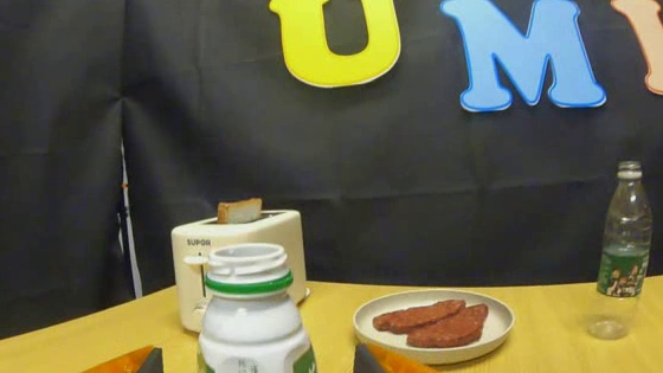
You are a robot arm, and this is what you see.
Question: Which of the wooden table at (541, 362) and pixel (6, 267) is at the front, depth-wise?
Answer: wooden table at (541, 362)

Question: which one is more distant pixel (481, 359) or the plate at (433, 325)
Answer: plate at (433, 325)

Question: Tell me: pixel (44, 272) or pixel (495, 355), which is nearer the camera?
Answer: pixel (495, 355)

